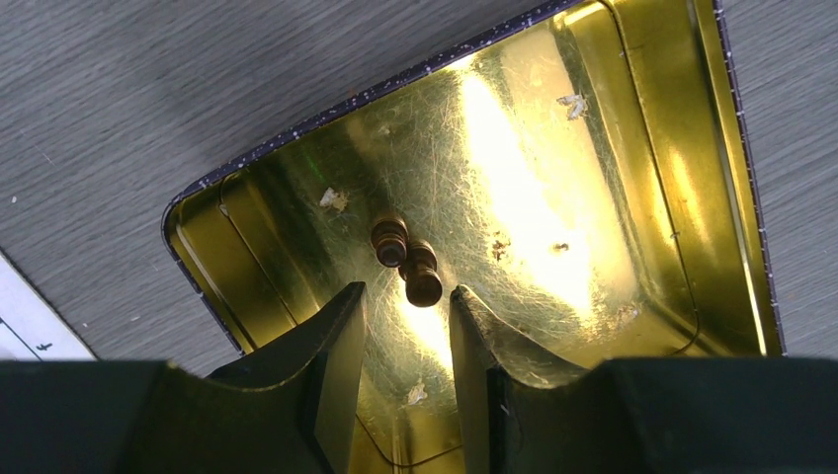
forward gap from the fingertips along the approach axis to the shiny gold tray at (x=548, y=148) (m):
0.060
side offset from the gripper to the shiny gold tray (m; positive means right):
+0.059
